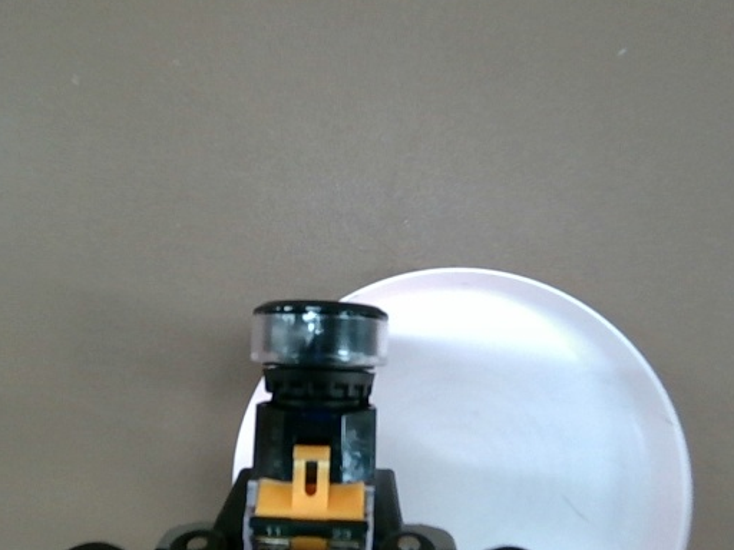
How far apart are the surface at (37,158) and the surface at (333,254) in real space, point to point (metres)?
0.14 m.

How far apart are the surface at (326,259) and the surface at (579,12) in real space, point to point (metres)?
0.15 m.

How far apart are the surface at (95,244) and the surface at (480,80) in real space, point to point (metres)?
0.18 m.

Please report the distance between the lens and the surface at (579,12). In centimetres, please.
24 cm.

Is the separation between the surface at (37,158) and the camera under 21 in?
Yes.

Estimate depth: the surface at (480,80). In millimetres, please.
240 mm.

